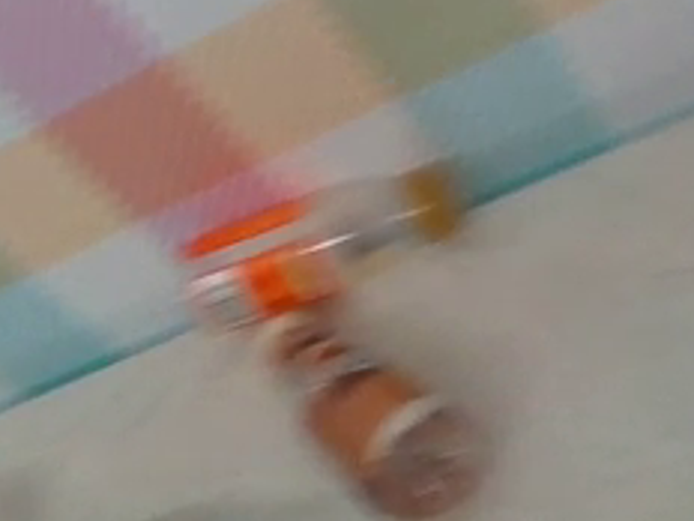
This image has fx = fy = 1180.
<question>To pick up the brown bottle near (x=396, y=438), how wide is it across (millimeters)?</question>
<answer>Looks like 50 mm.</answer>
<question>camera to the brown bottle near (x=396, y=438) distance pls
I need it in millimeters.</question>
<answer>Around 513 mm.</answer>
